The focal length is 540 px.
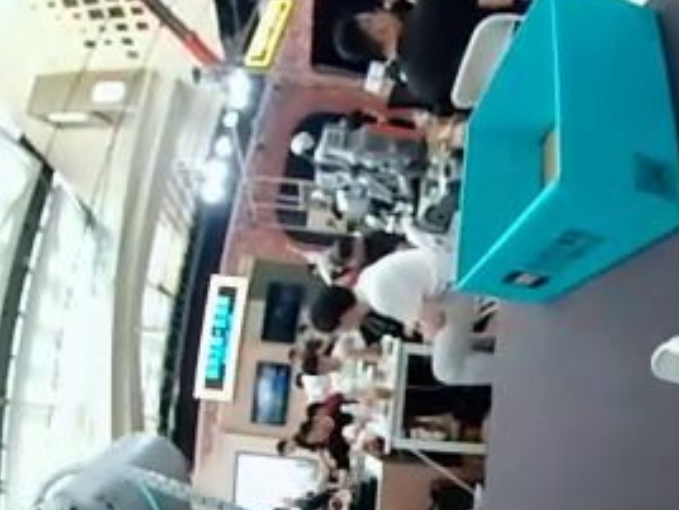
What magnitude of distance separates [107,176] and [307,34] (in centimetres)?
305.1

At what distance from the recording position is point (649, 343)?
46.0 cm

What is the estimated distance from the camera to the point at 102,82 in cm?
624.4

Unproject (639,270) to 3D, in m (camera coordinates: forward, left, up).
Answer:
(0.506, -0.316, -0.004)

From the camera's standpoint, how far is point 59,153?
6.208 meters

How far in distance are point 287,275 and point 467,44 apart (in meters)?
5.395

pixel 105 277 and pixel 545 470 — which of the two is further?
pixel 105 277

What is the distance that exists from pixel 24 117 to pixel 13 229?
4.693 feet

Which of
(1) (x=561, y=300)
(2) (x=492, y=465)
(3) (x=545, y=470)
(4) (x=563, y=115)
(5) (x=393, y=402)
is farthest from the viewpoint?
(5) (x=393, y=402)

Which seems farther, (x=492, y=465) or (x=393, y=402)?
(x=393, y=402)

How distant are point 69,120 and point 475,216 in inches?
264.61

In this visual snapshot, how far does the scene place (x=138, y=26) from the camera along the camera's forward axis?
237.61 inches

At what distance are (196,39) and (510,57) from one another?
21.511ft

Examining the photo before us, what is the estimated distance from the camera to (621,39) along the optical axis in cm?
49.9

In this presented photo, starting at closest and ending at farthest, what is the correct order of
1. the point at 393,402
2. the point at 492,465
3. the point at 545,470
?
the point at 545,470, the point at 492,465, the point at 393,402

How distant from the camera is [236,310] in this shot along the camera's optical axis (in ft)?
22.733

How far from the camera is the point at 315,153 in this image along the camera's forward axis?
511.4 cm

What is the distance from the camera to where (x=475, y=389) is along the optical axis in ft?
8.953

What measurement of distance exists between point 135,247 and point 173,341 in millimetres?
1454

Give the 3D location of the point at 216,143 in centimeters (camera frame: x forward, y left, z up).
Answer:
(713.1, 170.0, 157.4)

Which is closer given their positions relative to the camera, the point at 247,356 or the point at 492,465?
the point at 492,465

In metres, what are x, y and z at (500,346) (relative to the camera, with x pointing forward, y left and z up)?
(0.948, -0.298, -0.166)

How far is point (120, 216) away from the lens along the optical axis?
6344 mm
